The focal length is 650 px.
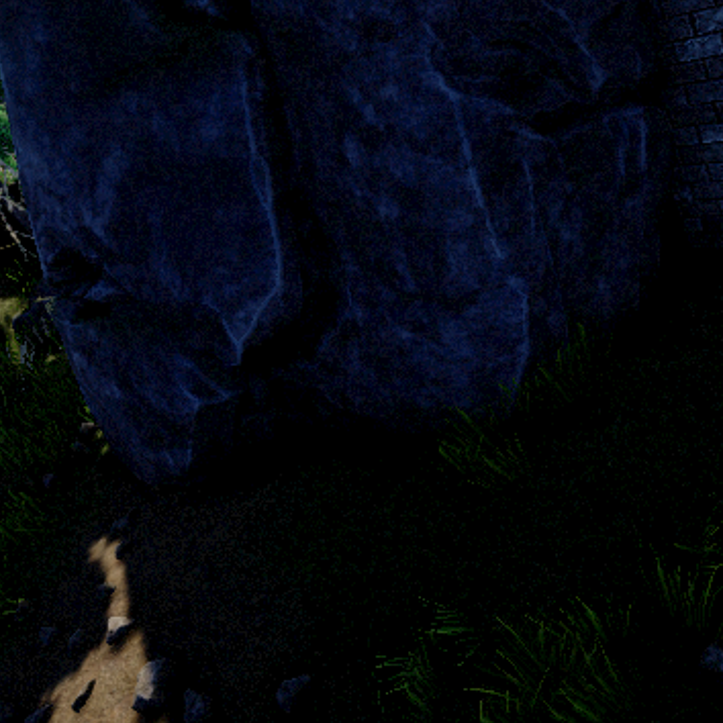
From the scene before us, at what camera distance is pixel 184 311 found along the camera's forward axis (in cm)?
618

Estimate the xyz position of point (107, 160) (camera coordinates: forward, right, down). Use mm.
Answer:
(6021, -2321, -1876)

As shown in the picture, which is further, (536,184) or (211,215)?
(211,215)

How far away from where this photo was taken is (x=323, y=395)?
6628 millimetres

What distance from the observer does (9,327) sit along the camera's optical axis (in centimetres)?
1256

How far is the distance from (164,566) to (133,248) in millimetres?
2942

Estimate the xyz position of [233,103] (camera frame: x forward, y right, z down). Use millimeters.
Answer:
(5384, -1082, -2206)

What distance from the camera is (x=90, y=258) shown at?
21.4 ft

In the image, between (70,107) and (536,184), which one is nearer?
(536,184)

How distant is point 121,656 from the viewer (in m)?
6.09

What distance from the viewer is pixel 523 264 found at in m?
5.02

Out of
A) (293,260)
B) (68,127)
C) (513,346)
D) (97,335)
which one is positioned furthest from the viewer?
(97,335)

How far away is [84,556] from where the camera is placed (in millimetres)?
7759

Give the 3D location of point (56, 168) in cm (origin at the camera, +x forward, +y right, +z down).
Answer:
(626, -287, -186)

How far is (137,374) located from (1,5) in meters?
3.76

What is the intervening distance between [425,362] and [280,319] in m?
1.34

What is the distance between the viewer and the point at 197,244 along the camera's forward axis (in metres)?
5.87

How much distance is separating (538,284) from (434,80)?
5.89 feet

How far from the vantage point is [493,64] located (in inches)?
182

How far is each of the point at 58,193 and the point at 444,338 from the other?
12.9 feet

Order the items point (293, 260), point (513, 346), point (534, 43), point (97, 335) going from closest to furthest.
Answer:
point (534, 43) → point (513, 346) → point (293, 260) → point (97, 335)

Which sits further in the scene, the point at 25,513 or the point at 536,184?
the point at 25,513

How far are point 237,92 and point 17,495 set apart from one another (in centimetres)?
655
